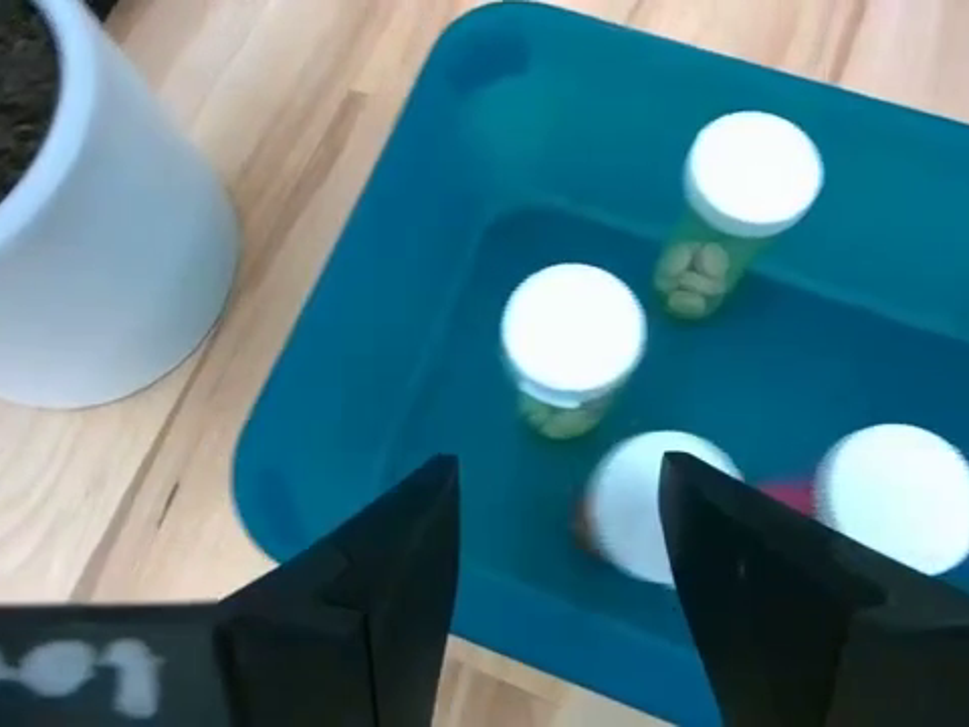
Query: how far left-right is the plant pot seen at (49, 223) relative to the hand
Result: 10.4 centimetres left, approximately.
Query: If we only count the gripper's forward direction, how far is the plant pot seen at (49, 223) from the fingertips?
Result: 3.8 centimetres more.
